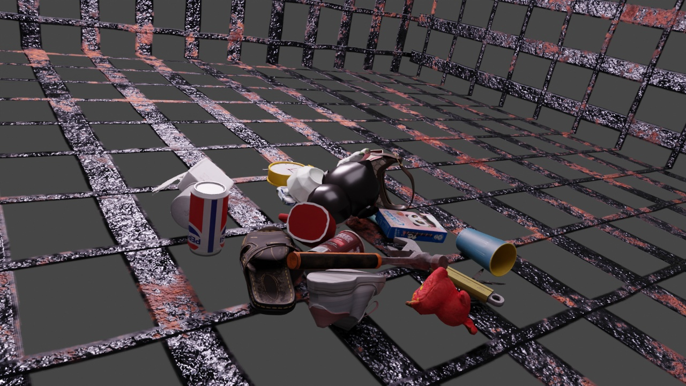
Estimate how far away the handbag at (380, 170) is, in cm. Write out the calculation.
Edge pixels: (382, 149), (403, 210)
Physical size across the view ≈ 16.0 cm
Size in pixels = √((403 - 382)² + (210 - 149)²) = 65 px
Focal length ≈ 490 px
Distance from the camera = focal length · physical size / size in pixels = 490 · 16.0 / 65 = 120.6 cm
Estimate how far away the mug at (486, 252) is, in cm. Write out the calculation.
Edge pixels: (455, 240), (515, 263)
Physical size across the view ≈ 14.2 cm
Size in pixels = √((515 - 455)² + (263 - 240)²) = 64 px
Distance from the camera = focal length · physical size / size in pixels = 490 · 14.2 / 64 = 108.7 cm
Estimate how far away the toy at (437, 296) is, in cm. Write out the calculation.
Edge pixels: (421, 284), (476, 333)
Physical size across the view ≈ 13.1 cm
Size in pixels = √((476 - 421)² + (333 - 284)²) = 74 px
Distance from the camera = focal length · physical size / size in pixels = 490 · 13.1 / 74 = 86.7 cm
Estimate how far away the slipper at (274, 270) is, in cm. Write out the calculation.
Edge pixels: (270, 226), (270, 314)
Physical size across the view ≈ 16.1 cm
Size in pixels = 314 - 226 = 88 px
Distance from the camera = focal length · physical size / size in pixels = 490 · 16.1 / 88 = 89.6 cm
